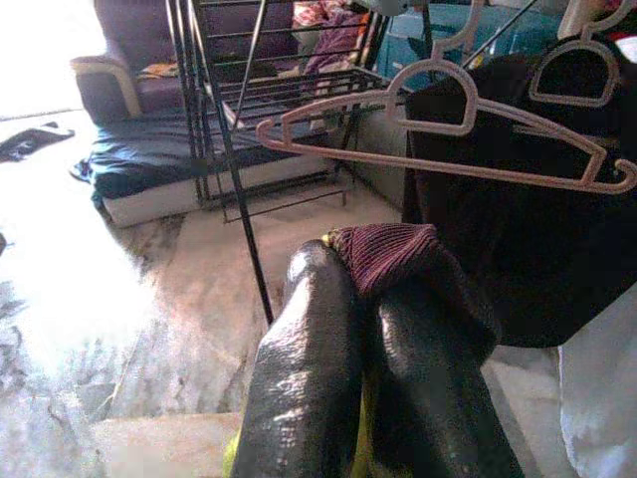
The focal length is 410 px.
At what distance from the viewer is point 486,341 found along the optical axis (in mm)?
72

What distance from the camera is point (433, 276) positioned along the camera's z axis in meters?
0.071

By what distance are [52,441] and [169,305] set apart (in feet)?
1.271

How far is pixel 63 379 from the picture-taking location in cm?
90.7

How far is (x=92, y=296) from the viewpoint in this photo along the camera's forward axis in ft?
3.657

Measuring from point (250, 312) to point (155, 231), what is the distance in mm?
513

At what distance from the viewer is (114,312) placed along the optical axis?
1.068m

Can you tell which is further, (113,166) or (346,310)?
(113,166)

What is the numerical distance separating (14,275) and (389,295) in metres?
1.440

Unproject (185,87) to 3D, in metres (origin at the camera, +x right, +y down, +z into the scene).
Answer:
(-0.348, -0.387, 1.024)

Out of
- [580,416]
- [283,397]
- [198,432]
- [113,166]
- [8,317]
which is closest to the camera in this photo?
[283,397]

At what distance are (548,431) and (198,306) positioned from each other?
2.834 feet

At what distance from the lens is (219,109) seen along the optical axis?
2.601 feet

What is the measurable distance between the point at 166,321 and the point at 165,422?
11.07 inches

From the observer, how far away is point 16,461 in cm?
77.0

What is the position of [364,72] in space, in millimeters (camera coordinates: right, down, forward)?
(126, -497, 1199)

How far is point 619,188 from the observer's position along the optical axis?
339mm

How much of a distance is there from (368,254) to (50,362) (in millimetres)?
1117

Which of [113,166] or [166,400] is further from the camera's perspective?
[113,166]

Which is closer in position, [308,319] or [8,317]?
[308,319]

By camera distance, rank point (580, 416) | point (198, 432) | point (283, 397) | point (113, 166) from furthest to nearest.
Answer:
point (113, 166) → point (198, 432) → point (580, 416) → point (283, 397)

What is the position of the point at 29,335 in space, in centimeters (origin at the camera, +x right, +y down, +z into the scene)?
(-73.3, 23.9, 100.4)

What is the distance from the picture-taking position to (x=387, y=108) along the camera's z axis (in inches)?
14.84
